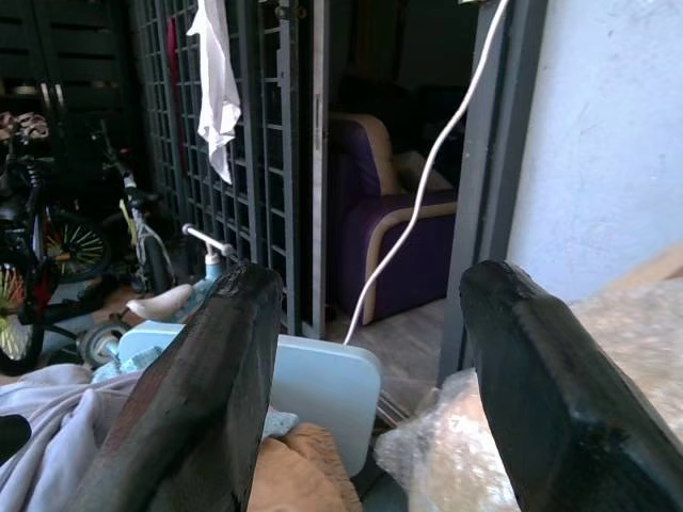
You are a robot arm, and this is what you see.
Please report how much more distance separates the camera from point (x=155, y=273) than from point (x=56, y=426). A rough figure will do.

125 centimeters.

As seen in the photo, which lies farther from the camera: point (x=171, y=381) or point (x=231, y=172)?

Point (x=231, y=172).

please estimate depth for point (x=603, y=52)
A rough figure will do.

59 centimeters.

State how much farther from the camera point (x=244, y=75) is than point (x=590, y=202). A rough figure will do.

68 centimeters.

